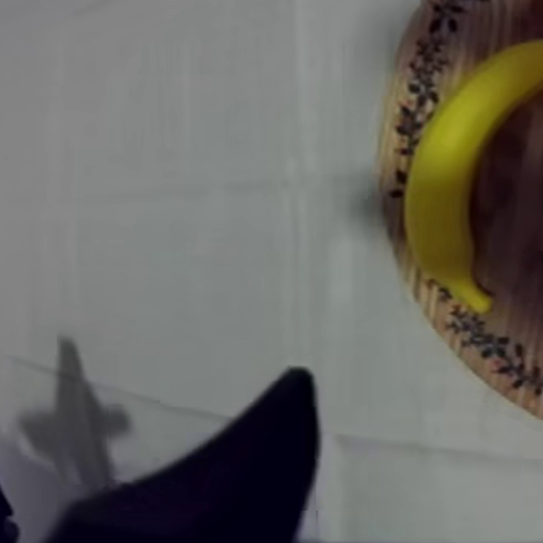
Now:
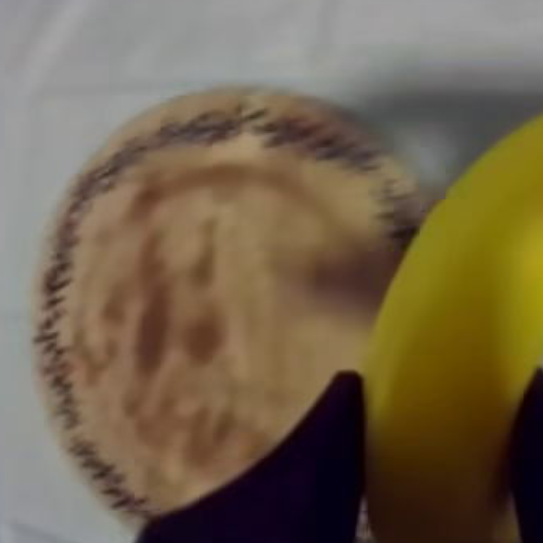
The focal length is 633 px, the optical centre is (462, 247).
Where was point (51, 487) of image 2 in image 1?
[398, 385]
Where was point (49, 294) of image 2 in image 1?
[403, 137]
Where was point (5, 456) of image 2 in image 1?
[325, 359]
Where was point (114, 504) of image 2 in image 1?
[505, 388]
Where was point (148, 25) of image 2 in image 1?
out of view
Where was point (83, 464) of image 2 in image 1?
[460, 344]
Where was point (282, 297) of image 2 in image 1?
out of view
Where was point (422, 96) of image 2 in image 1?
out of view
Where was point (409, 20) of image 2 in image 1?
out of view
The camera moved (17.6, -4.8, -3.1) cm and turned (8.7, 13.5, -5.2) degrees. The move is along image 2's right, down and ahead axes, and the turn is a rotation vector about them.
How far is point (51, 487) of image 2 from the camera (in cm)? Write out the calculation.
In image 1: (398, 385)
Lens distortion: too large to triangulate
Depth by eye ~ 38.0 cm
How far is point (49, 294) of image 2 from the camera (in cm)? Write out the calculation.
In image 1: (403, 137)
Lens distortion: too large to triangulate
Depth by eye ~ 37.0 cm
